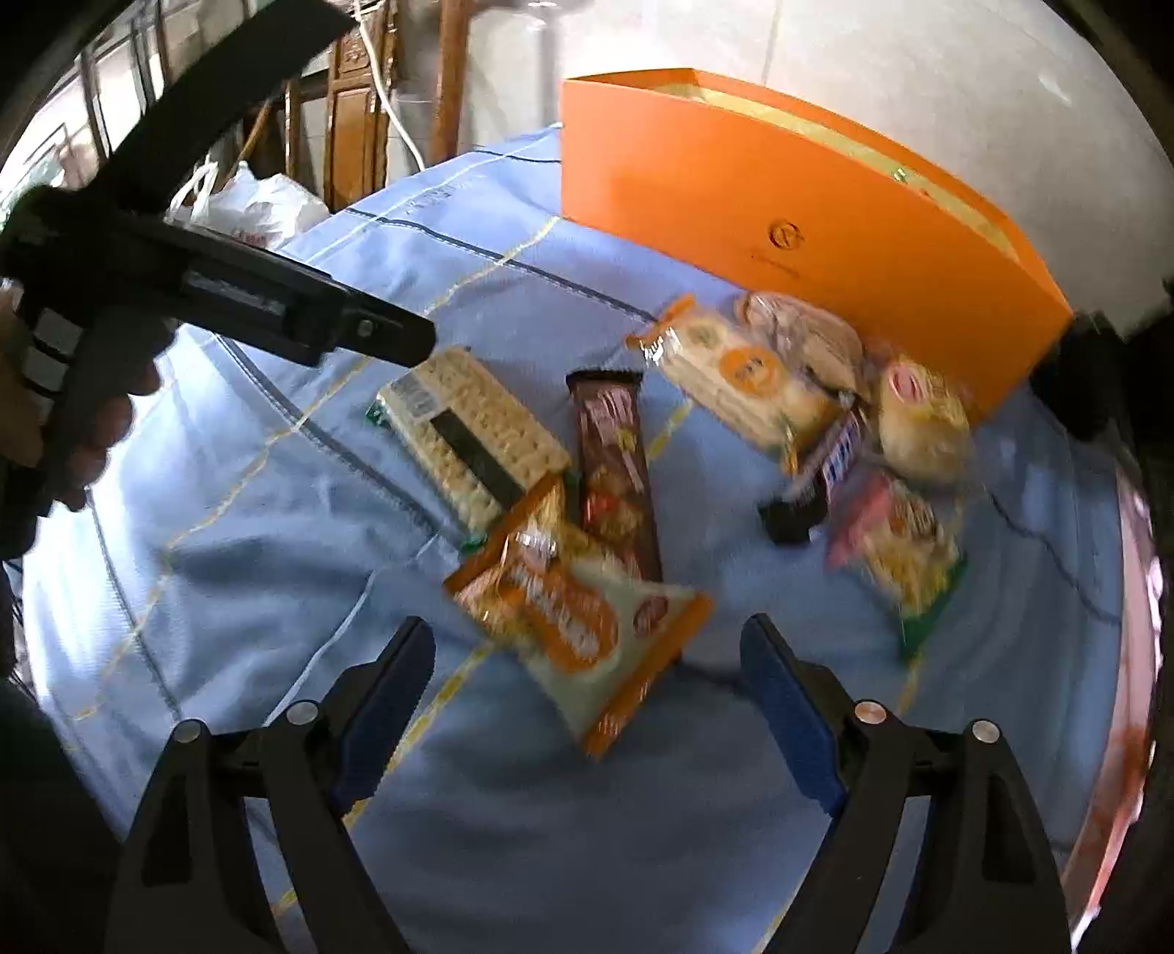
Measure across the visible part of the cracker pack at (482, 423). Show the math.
True size ≈ 4.7 cm
Edges: (423, 469), (516, 397)
Size in pixels = sqrt((516 - 423)^2 + (469 - 397)^2) = 118 px
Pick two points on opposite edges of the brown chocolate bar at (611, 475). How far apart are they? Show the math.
True size ≈ 2.7 cm
Edges: (580, 479), (648, 472)
Size in pixels = sqrt((648 - 580)^2 + (479 - 472)^2) = 68 px
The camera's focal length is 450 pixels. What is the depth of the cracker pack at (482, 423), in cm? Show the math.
Depth = focal length * true size / size in pixels = 450 * 4.7 / 118 = 17.9 cm
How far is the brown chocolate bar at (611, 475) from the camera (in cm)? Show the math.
Depth = focal length * true size / size in pixels = 450 * 2.7 / 68 = 17.9 cm
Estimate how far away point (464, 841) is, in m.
0.121
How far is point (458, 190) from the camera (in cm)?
32.0
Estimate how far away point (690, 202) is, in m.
0.225
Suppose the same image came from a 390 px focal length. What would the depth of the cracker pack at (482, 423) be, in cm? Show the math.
Depth = focal length * true size / size in pixels = 390 * 4.7 / 118 = 15.5 cm
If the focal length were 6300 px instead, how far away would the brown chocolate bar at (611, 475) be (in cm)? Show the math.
Depth = focal length * true size / size in pixels = 6300 * 2.7 / 68 = 250.1 cm
